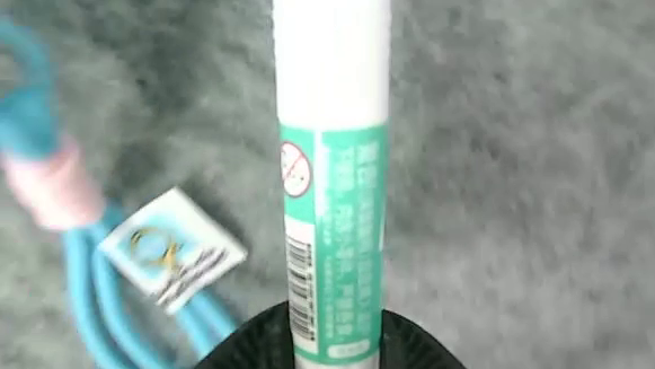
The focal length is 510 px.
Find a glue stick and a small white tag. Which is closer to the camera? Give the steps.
Glue stick: pixel (332, 187), depth ~ 9.5 cm
Small white tag: pixel (171, 263), depth ~ 14.9 cm
Compare the depths: 9.5 < 14.9
Answer: glue stick
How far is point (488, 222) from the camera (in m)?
0.151
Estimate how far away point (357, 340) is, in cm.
11.3
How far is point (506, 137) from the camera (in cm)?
14.0
